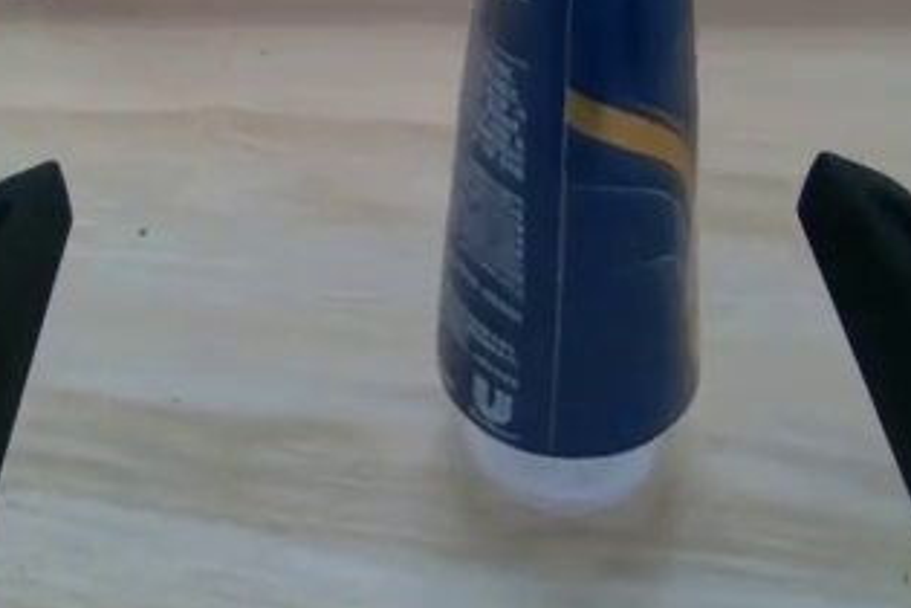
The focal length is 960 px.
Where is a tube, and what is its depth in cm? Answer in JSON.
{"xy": [582, 143], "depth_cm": 13.7}
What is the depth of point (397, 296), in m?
0.272
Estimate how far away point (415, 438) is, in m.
0.234
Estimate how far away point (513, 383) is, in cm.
17.8
